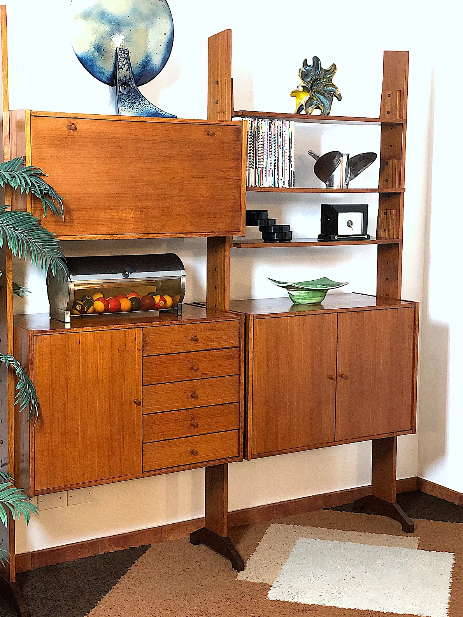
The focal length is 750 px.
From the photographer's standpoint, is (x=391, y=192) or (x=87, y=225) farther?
(x=391, y=192)

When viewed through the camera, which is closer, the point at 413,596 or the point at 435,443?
the point at 413,596

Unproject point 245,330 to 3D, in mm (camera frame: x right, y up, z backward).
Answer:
(51, -82, -2777)

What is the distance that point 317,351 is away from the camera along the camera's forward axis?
291 cm

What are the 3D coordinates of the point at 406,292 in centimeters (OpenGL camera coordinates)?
(84, 8, -362)

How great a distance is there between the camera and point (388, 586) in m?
2.69

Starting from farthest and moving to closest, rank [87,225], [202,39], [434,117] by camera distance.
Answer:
[434,117] > [202,39] > [87,225]

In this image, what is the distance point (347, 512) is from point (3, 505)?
1.68 m

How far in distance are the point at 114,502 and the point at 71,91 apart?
1.59m

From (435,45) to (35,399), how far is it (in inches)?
97.7

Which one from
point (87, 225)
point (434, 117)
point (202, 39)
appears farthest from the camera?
point (434, 117)

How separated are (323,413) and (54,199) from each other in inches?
52.9

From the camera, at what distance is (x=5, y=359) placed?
91.0 inches

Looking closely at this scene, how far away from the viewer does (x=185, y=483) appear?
3.14m

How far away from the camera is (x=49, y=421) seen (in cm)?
240

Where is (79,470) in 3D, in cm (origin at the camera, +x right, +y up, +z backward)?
(-50, -53, -247)

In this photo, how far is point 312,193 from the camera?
10.4ft

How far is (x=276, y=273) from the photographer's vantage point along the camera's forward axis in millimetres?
3246

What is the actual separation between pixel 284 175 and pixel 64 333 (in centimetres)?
107

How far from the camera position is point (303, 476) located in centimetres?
343

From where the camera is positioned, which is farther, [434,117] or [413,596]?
[434,117]

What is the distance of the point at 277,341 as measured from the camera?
2.82m

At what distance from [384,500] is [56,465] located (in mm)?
1592
